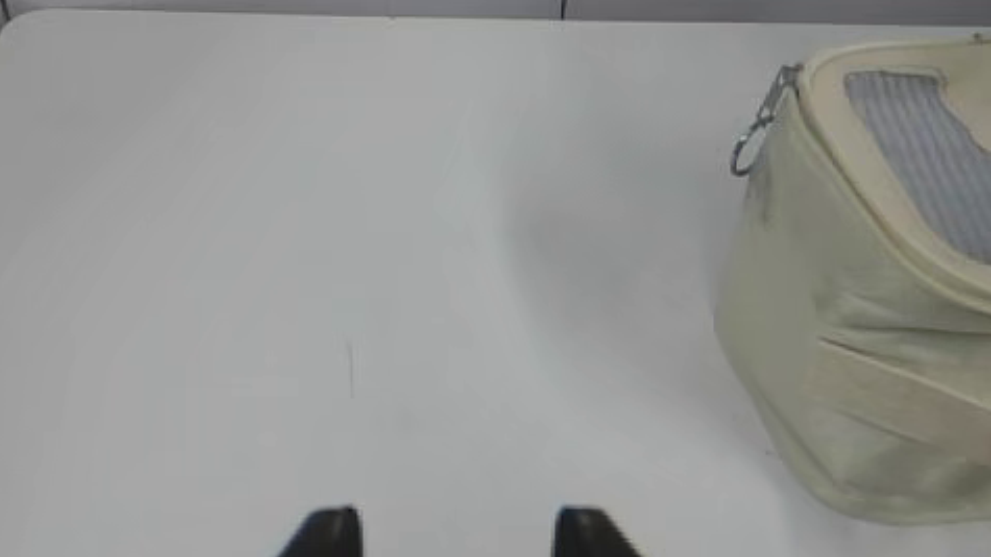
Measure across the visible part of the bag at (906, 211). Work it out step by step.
Real size ≈ 17.2 cm
Opposite edges: (906, 42), (906, 524)
Size in pixels = 524 − 42 = 482 px
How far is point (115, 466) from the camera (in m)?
0.382
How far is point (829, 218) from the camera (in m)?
0.320
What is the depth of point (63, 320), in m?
0.432
